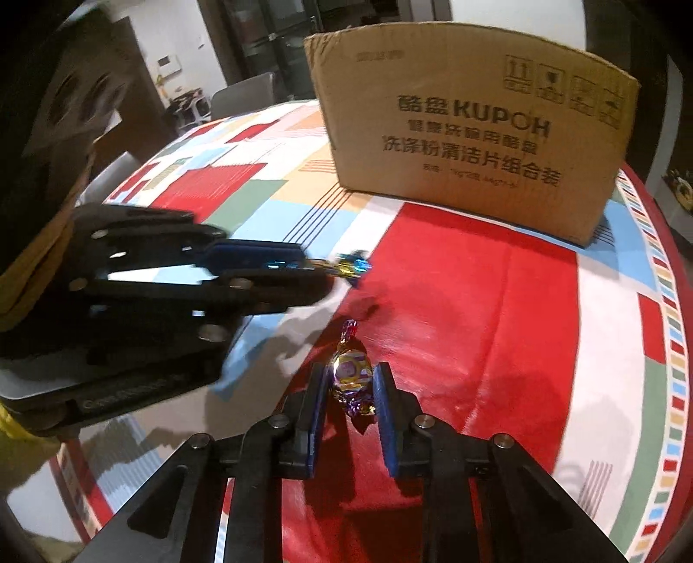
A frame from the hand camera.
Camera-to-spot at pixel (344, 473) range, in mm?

~114 millimeters

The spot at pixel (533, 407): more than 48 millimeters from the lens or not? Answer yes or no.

yes

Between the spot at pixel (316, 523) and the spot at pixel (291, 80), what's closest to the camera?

the spot at pixel (316, 523)

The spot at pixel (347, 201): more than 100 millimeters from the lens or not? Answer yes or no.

yes

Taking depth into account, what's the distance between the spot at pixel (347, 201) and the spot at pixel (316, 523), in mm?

~246 millimeters

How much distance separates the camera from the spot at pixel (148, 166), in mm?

~643 millimeters

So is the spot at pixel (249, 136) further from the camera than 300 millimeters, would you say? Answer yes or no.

yes

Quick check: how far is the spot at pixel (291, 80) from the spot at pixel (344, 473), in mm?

~1956 millimeters

